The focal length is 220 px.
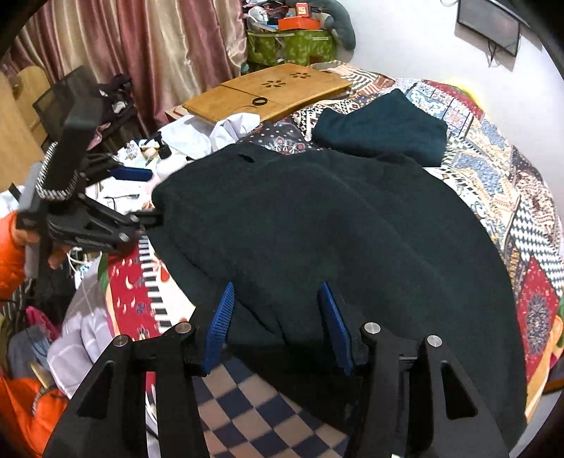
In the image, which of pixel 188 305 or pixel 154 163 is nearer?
pixel 188 305

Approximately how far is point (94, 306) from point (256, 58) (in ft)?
5.97

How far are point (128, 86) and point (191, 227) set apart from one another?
4.256 feet

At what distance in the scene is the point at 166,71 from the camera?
100.0cm

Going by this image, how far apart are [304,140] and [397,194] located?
0.916 ft

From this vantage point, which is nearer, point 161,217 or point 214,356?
point 214,356

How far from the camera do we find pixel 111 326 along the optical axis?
131 millimetres

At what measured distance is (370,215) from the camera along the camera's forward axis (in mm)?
143

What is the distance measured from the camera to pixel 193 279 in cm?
13.8

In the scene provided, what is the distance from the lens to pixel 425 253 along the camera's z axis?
0.13m

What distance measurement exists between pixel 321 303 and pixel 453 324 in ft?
0.29

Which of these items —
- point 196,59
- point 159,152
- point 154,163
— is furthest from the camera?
point 196,59

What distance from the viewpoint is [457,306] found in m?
0.10

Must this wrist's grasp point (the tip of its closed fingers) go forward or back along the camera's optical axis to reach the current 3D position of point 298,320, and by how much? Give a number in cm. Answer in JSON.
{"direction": "back", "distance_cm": 2.2}

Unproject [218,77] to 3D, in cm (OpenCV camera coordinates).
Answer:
(-42.1, -114.9, 126.7)

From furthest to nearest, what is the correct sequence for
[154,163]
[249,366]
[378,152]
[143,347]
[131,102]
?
[131,102] → [154,163] → [378,152] → [249,366] → [143,347]

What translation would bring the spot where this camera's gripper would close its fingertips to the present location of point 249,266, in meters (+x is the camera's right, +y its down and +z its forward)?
(-0.017, -0.016, 0.004)

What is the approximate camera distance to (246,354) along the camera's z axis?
0.10 meters

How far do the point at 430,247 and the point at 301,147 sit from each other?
10.86 inches

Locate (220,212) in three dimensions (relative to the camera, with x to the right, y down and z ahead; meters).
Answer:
(-0.044, -0.017, 0.171)

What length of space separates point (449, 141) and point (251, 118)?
526 mm

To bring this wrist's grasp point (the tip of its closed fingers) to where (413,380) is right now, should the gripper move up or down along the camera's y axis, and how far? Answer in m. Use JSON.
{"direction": "down", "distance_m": 0.017}

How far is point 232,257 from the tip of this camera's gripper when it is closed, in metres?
0.04

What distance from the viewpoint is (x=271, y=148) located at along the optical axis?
1.118 ft

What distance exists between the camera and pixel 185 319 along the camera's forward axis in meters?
0.12

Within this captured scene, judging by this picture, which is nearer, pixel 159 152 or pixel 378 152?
pixel 378 152

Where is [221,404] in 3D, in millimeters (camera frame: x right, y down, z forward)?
(-28, 88, 85)
